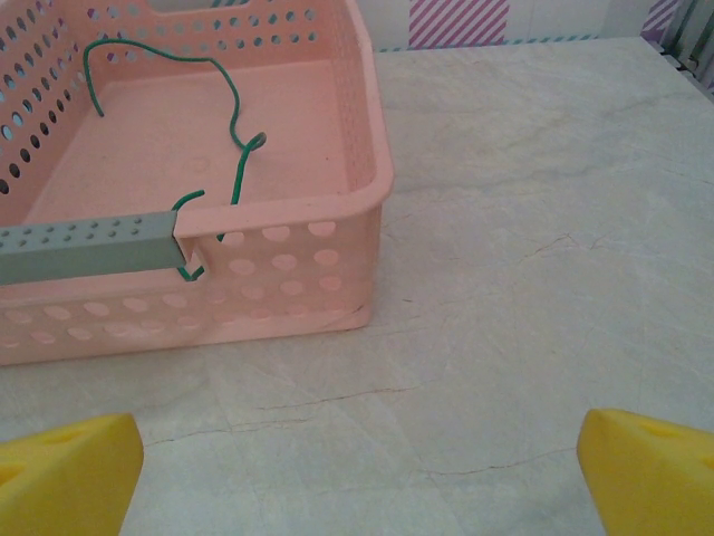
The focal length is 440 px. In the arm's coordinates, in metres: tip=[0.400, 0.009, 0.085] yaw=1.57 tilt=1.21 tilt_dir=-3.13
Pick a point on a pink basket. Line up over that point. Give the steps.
Pink basket: pixel (374, 166)
Going straight down, the gripper lands at: (367, 521)
Error right in the image ≈ 0.006 m
Error up in the image ≈ 0.082 m
Image right, in the arm's axes = (cos(yaw), sin(yaw)) = (cos(1.57), sin(1.57)) = (0.001, 1.000)
Image up, in the arm's axes = (-sin(yaw), cos(yaw)) = (-1.000, 0.001)
Move = error right × image right + error up × image up = 0.006 × (0.001, 1.000) + 0.082 × (-1.000, 0.001) = (-0.082, 0.006) m
Goal = tip + move = (0.400, 0.009) + (-0.082, 0.006) = (0.318, 0.015) m
Distance to move = √((-0.082)² + 0.006²) = 0.082 m
Lined up already (within 0.02 m)? 0.082 ≥ 0.02, so no
